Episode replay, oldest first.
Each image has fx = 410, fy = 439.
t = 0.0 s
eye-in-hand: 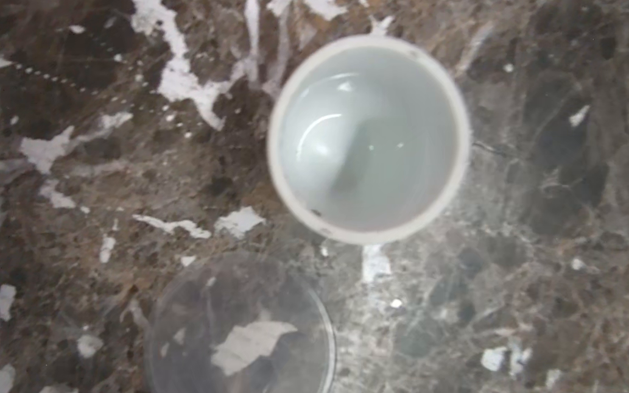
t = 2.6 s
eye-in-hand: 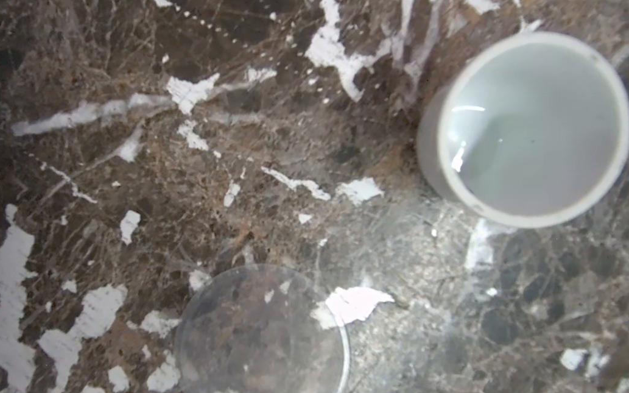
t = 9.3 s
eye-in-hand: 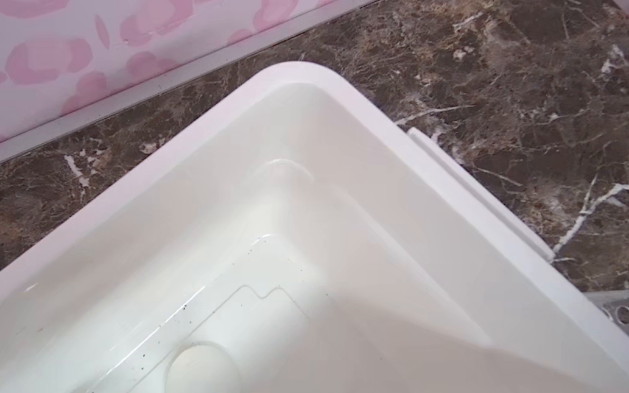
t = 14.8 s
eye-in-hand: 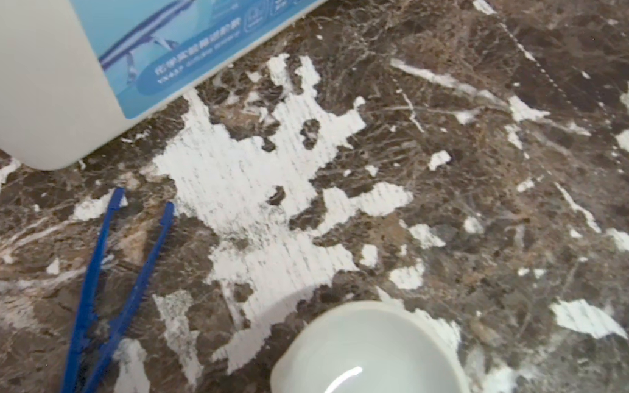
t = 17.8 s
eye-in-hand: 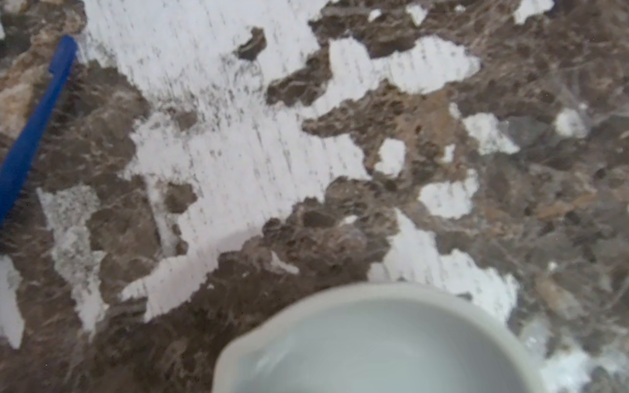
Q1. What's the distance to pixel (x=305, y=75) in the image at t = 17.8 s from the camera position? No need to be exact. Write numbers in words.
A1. four inches

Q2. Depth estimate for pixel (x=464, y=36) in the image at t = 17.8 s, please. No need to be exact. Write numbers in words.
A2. five inches

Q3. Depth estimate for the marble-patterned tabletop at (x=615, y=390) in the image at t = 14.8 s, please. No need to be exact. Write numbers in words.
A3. seven inches

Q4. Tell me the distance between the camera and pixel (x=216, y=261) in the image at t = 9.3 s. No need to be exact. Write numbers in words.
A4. thirteen inches

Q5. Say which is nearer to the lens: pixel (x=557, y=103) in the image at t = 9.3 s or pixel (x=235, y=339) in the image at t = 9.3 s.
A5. pixel (x=235, y=339) in the image at t = 9.3 s

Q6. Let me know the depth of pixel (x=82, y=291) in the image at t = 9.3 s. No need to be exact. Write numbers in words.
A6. eight inches

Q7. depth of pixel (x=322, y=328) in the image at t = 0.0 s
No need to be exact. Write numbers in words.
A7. five inches

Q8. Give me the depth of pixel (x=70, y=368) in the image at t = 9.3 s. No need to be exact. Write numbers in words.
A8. ten inches

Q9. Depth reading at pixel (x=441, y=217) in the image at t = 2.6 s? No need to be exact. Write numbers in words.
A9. six inches

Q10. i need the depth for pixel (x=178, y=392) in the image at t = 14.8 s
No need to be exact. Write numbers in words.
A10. six inches

